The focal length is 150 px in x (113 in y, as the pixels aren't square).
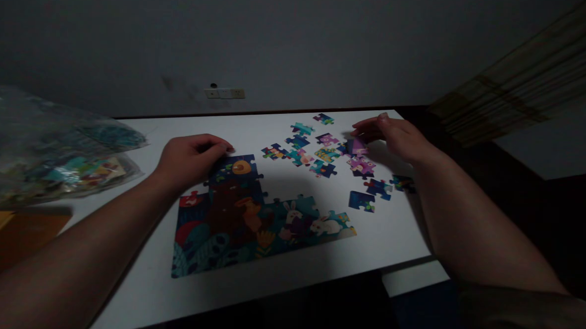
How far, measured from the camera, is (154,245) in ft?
0.70

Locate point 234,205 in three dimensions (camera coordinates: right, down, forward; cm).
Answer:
(-9.9, 9.1, 25.7)

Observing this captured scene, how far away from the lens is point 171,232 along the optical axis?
22.3 centimetres

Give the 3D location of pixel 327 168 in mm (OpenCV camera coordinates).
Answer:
(73, 10, 324)

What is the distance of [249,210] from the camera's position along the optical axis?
0.840ft

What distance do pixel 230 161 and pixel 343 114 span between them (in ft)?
1.19

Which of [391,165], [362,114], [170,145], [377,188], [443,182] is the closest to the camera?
[170,145]

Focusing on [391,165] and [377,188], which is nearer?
[377,188]

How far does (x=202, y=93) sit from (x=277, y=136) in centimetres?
99.4

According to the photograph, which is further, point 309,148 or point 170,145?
point 309,148

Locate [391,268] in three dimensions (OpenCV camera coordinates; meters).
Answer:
(0.288, 0.403, 0.469)

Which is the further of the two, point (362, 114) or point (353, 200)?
point (362, 114)

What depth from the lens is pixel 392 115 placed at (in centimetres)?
46.7

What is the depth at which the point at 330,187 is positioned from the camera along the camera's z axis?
11.80 inches

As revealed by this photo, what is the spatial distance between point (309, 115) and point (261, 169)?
0.25 m

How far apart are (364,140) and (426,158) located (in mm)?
123

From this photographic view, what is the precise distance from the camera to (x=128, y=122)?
336 mm

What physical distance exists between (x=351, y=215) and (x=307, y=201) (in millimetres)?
82

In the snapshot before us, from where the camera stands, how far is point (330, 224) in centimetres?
26.0

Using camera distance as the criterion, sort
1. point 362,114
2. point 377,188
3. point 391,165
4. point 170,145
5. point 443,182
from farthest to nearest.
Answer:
point 362,114
point 391,165
point 377,188
point 443,182
point 170,145

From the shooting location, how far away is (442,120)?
134.3cm

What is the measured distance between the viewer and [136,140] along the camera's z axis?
0.948 ft

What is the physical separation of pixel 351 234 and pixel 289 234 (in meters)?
0.10
